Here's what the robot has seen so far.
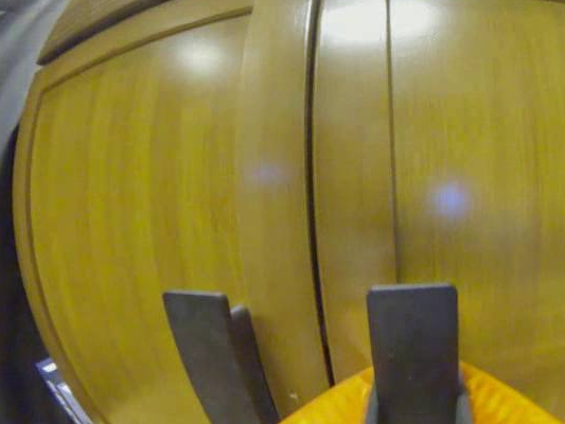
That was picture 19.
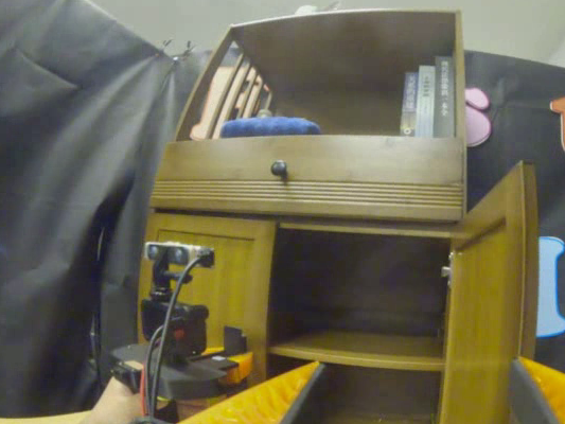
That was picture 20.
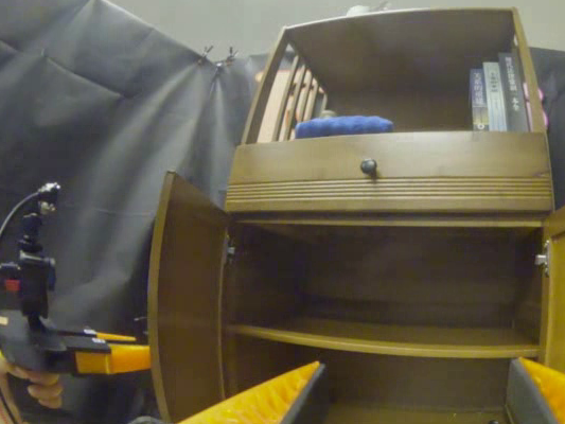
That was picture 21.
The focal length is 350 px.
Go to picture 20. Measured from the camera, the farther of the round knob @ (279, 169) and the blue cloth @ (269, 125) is the blue cloth.
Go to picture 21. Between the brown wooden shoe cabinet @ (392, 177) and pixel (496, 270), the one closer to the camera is the brown wooden shoe cabinet @ (392, 177).
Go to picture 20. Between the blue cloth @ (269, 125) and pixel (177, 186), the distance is 8.1 in.
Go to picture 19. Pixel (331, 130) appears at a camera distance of 5.2 in.
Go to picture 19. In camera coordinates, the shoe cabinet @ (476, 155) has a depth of 4.6 in.
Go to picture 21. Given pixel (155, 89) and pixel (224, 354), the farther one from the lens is pixel (155, 89).
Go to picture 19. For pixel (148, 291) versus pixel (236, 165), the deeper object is pixel (148, 291).
